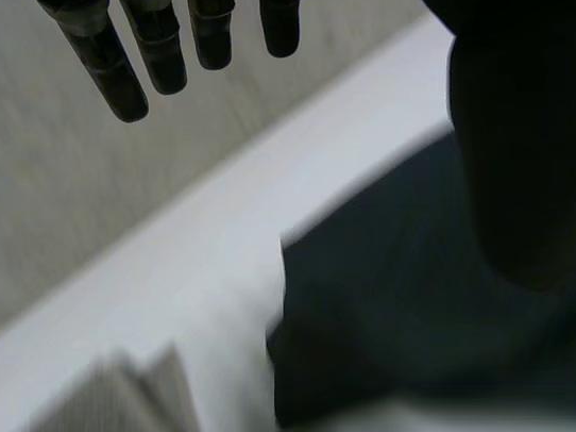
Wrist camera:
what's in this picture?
a blurry close view of a dark, cloth-like thing on a white surface beside a greyish area, with black robot fingers at the top.

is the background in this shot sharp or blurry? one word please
blurry

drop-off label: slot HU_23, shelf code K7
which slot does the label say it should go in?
it should go in slot HU_23.

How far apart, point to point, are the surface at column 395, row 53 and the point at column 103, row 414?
736 mm

